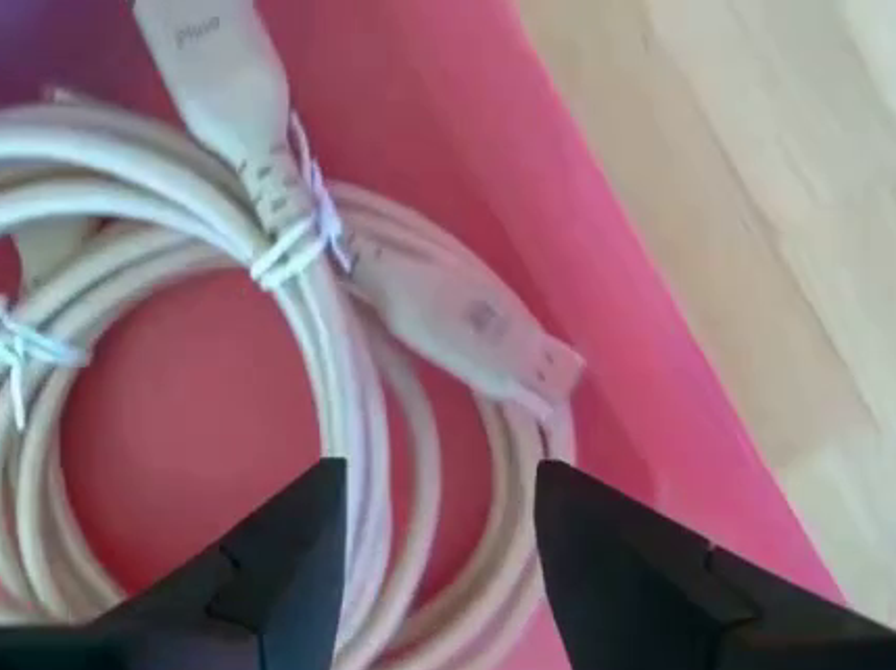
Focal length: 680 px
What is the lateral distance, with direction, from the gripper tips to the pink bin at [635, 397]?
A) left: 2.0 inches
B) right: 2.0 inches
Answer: B)
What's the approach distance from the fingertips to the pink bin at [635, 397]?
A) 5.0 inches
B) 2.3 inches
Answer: B)
